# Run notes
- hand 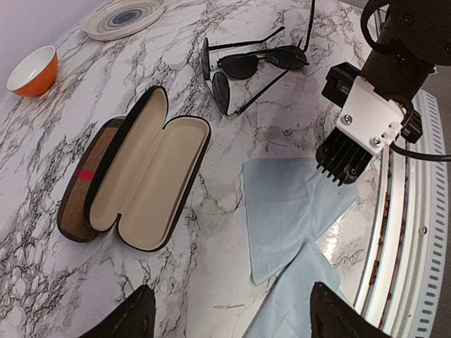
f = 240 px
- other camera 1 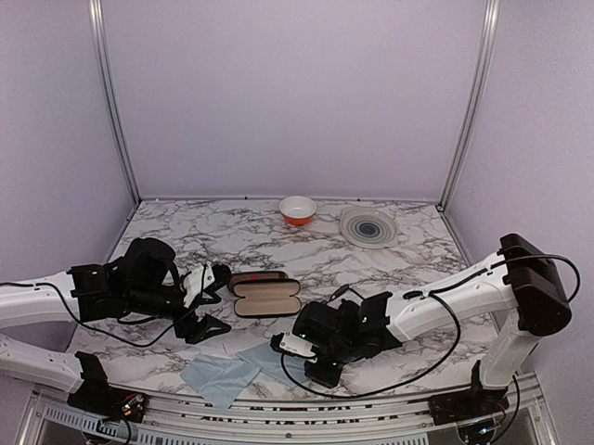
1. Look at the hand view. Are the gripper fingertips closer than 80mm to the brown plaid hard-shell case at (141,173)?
No.
